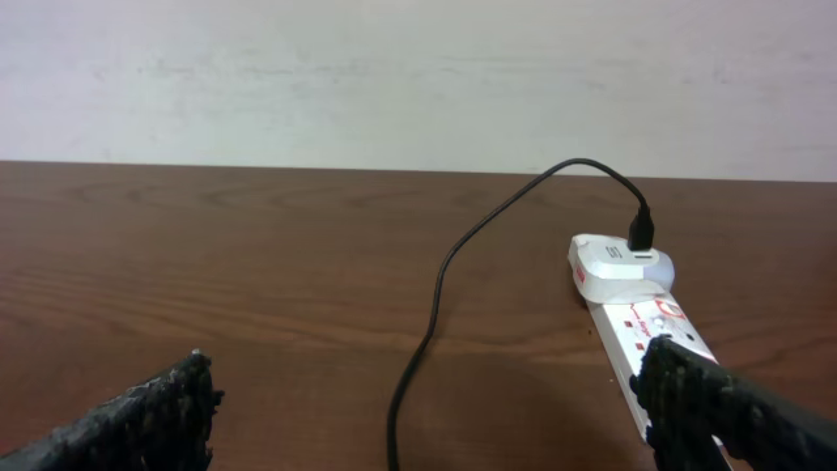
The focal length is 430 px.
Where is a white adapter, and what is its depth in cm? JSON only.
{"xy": [623, 279], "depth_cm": 31.5}
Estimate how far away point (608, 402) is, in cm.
27.9
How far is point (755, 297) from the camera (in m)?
0.367
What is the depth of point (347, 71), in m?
0.544
